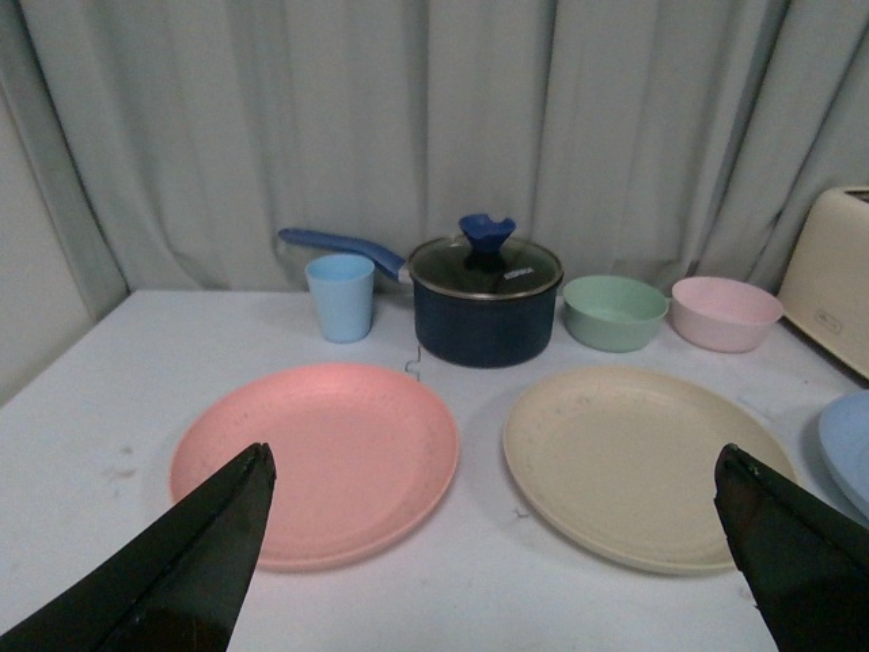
Q1. Where, left or right, would the beige plate at pixel (614, 447) be in a top-bottom flipped copy of the picture? Return JSON.
A1. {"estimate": "right"}

Q2. With the camera held level facing north, which way from centre lies the beige plate at pixel (614, 447), west or east? Return JSON.
A2. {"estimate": "east"}

